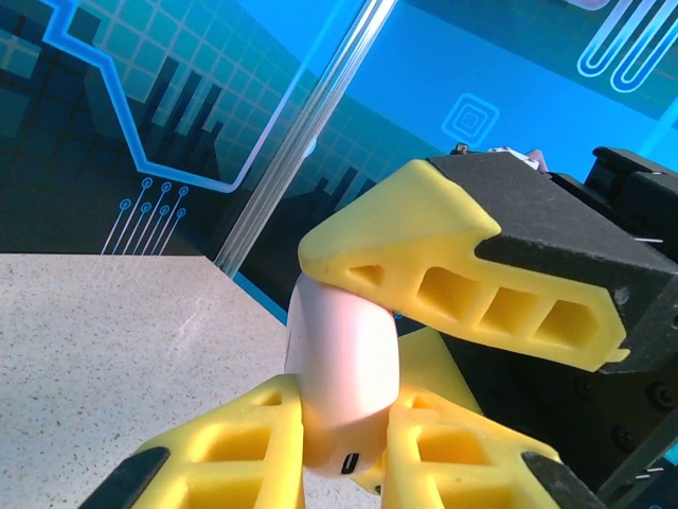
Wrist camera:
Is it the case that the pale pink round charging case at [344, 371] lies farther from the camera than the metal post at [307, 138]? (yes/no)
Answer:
no
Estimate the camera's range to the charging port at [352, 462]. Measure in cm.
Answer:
The charging port at [352, 462] sits about 8.1 cm away.
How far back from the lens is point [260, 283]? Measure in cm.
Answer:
It's about 84.7 cm away.
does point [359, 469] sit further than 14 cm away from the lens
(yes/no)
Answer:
no
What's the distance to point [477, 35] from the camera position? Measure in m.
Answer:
About 0.688 m from the camera.
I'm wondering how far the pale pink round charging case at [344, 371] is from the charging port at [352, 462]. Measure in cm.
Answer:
Approximately 2.0 cm.
